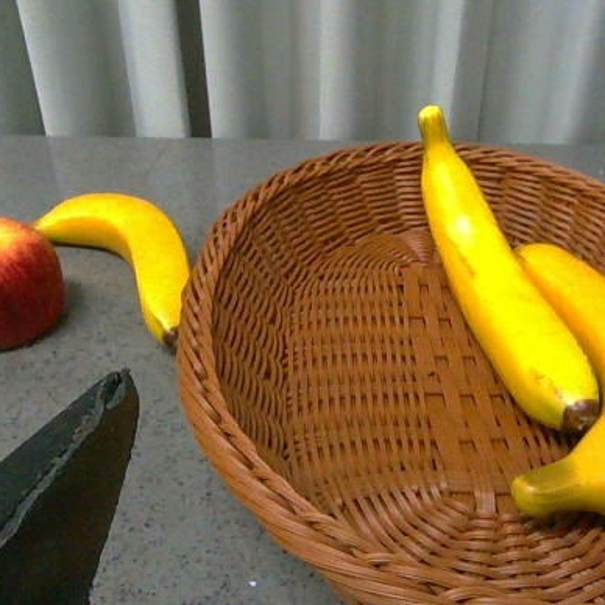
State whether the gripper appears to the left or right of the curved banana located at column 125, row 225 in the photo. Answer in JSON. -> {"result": "right"}
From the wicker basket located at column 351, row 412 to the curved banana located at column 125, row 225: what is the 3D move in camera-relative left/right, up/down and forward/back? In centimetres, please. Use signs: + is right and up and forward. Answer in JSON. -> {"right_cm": -14.2, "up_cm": 9.2, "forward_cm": 11.2}
